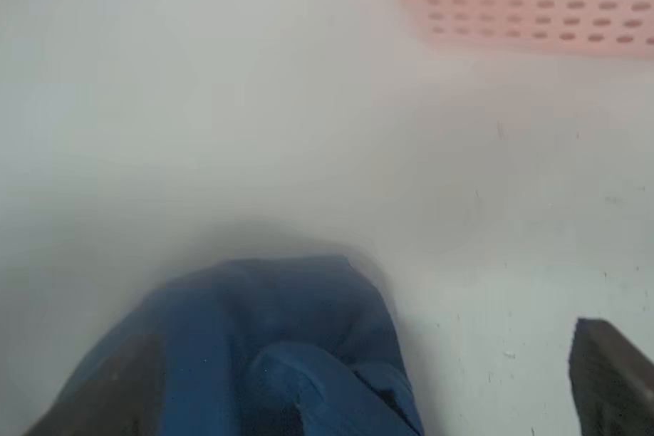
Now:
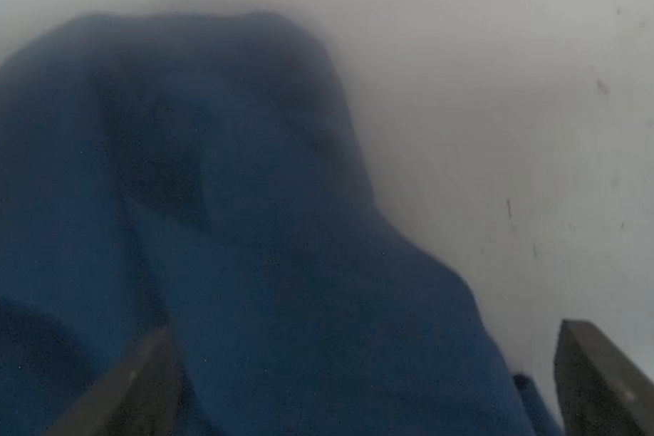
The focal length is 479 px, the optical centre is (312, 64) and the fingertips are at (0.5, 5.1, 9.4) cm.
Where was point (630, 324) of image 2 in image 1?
out of view
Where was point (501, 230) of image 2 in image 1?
out of view
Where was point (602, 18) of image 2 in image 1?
[589, 277]
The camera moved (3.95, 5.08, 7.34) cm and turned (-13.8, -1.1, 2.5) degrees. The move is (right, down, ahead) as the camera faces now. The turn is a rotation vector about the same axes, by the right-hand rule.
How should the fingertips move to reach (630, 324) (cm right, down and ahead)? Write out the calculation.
In image 1: out of view, so can't triangulate
Depth by eye ~ 15.2 cm
Right of the camera ~ 10.1 cm
Down from the camera ~ 7.7 cm
From the fingertips = (right, down, depth) - fingertips = (10.1, 7.7, 15.2) - (0.5, 5.1, 9.4) = (9.6, 2.6, 5.8) cm
Between the fingers? no
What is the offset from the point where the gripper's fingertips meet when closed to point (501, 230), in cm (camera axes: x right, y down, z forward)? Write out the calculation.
In image 1: out of view, so can't triangulate
Depth by eye ~ 16.8 cm
Right of the camera ~ 6.6 cm
Down from the camera ~ 5.4 cm
From the fingertips = (right, down, depth) - fingertips = (6.6, 5.4, 16.8) - (0.5, 5.1, 9.4) = (6.1, 0.3, 7.4) cm
Between the fingers? no
